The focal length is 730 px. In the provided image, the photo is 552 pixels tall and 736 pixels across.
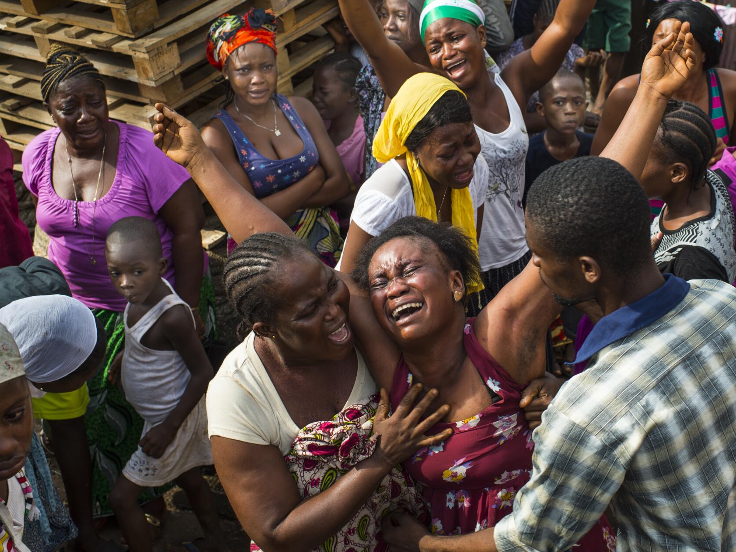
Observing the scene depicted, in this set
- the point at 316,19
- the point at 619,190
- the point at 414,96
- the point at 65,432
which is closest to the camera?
the point at 619,190

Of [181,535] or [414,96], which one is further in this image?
[181,535]

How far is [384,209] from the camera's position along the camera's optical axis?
2806 millimetres

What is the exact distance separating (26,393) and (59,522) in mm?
1419

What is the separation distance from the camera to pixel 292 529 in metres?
2.11

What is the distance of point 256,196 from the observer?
375 cm

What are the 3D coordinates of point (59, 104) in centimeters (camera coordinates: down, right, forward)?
(-81, -146, 348)

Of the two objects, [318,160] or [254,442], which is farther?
[318,160]

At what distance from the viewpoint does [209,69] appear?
4.32m

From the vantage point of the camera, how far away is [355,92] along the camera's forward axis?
15.2 ft

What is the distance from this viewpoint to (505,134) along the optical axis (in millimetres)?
3514

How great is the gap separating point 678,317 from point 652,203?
1843 mm

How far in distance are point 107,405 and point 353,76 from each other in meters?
2.46

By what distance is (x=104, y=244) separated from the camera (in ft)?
11.9

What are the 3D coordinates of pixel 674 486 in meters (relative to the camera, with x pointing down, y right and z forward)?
(0.51, 0.74, 1.75)

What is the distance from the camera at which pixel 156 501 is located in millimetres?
3957

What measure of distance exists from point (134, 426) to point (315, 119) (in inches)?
74.8

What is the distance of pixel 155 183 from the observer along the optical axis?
12.0ft

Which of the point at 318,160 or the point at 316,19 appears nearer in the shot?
the point at 318,160

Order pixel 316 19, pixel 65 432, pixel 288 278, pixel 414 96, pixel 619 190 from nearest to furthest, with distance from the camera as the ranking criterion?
pixel 619 190 → pixel 288 278 → pixel 414 96 → pixel 65 432 → pixel 316 19

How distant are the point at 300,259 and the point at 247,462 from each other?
0.60m

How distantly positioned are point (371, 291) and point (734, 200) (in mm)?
1809

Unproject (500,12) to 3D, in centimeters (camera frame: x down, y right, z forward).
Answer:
(-181, 91, 498)
